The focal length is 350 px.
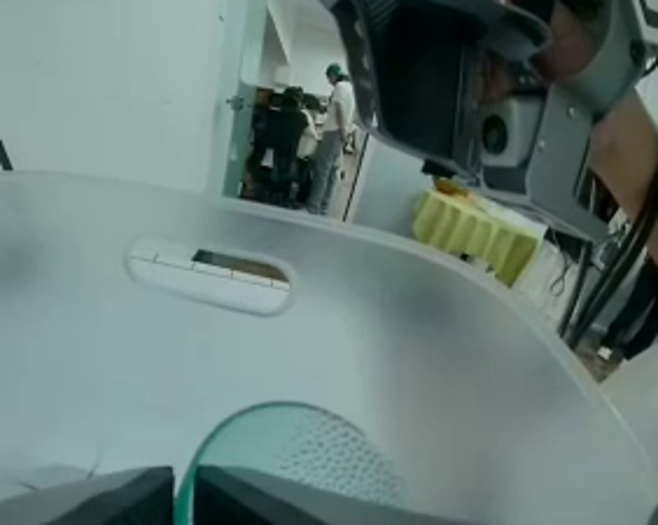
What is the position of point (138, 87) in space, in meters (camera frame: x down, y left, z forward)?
(-0.528, 0.501, 0.865)

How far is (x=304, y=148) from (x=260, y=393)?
3612 millimetres

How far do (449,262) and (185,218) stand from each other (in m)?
0.12

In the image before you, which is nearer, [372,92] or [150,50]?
[372,92]

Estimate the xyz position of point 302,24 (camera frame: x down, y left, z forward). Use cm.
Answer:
(-256.2, 11.2, 358.1)

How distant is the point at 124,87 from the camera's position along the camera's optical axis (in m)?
0.78

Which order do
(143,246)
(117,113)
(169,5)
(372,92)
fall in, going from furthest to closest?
(169,5) → (117,113) → (372,92) → (143,246)

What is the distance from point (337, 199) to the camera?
3.67m

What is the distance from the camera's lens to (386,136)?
7.26 inches

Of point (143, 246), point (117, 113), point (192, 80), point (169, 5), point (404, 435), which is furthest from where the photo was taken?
point (192, 80)

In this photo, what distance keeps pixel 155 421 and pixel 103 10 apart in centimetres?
86.9

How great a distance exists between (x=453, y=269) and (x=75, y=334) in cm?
20.2

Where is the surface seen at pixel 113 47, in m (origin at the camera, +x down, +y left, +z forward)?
(-0.544, 0.464, 0.675)

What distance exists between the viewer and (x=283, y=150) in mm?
3390

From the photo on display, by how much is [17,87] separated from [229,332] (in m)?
0.59

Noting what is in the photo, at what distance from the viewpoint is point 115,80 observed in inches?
28.69

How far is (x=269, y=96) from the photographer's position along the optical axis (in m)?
3.31

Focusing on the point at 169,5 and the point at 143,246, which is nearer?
the point at 143,246

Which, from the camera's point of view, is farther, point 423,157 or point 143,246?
point 423,157

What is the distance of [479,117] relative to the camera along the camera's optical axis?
170mm

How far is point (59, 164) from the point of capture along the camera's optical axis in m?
0.57

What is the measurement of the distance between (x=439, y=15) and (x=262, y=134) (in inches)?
133.38

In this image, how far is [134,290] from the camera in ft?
0.51
